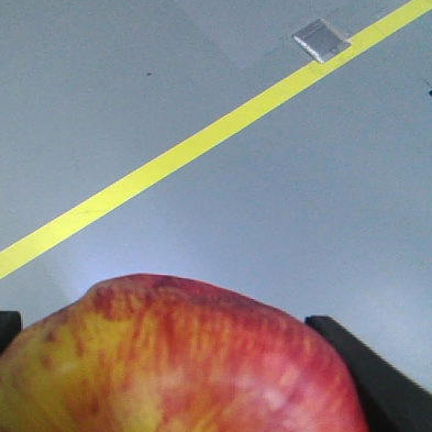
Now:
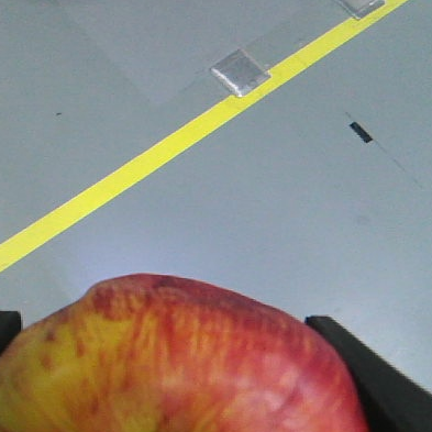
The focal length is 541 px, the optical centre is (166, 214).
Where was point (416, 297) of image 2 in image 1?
out of view
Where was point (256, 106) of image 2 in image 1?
[338, 71]
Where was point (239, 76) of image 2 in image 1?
[320, 43]
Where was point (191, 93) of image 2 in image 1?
[275, 59]
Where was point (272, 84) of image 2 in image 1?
[352, 51]
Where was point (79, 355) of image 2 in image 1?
moved
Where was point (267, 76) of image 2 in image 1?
[348, 44]
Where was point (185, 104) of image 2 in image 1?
[269, 69]
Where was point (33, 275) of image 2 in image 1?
[132, 220]
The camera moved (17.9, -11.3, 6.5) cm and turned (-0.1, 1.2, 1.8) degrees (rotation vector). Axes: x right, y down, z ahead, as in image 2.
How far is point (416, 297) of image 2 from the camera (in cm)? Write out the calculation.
In image 1: out of view, so can't triangulate
Depth: about 116.5 cm
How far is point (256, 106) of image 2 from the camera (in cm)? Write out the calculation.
In image 1: (338, 71)
Lens distortion: small
Corrected for the turn = (338, 71) rotated by (0.1, -1.2, -1.8) degrees = (321, 66)
Disparity in x = 321 - 256 = 65 px
Pixels from centre = 321 - 166 = 155 px
Depth = (focal length * move right - pixels from centre * move ahead) / disparity = (541 * 17.9 - 155 * 6.5) / 65 = (9683.9 - 1007.5) / 65 = 8676.4 / 65 = 133.5 cm
